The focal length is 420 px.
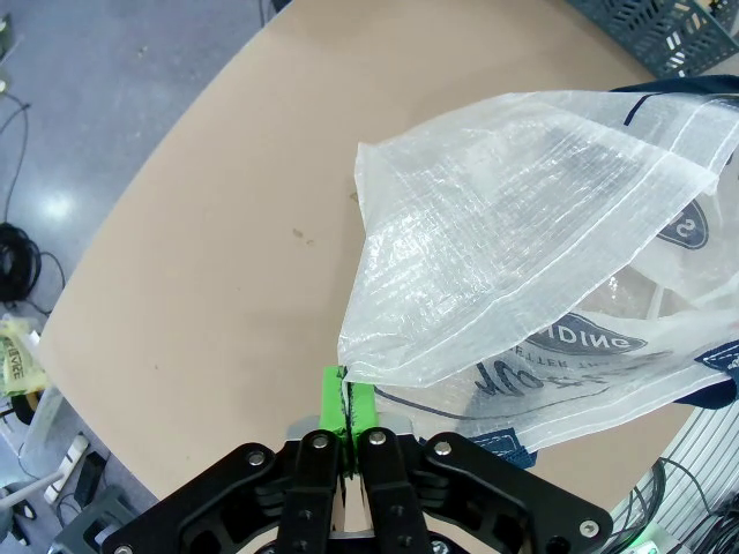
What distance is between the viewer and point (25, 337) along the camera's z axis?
3.912ft

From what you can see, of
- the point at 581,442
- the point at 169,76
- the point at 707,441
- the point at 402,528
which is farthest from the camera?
the point at 169,76

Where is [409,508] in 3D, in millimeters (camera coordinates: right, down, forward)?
(8, 47, 78)

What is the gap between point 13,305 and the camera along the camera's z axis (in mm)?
1347

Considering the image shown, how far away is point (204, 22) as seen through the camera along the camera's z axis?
4.115 ft

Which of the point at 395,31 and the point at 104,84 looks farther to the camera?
the point at 104,84

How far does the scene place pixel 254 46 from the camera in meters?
0.352

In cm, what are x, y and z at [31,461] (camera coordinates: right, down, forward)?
(-161.0, 85.2, 138.5)

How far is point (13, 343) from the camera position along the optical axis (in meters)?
1.109

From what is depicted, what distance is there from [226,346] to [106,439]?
19.7 centimetres

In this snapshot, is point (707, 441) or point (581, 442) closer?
point (581, 442)

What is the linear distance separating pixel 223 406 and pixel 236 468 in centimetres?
29.5

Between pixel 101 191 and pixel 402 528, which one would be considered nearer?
pixel 402 528

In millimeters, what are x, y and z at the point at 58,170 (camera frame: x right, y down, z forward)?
(-1257, -453, 1316)

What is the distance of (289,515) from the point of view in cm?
7.6

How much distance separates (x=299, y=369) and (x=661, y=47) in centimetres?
43.5

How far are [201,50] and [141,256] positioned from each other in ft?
4.135

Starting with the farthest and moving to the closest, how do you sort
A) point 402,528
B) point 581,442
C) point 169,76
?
point 169,76, point 581,442, point 402,528

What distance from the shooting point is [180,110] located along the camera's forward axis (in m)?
1.262

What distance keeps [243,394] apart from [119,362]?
142 millimetres

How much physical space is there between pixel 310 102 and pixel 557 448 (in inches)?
15.37

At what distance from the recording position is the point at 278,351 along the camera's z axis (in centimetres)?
35.7

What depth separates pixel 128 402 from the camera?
370 millimetres
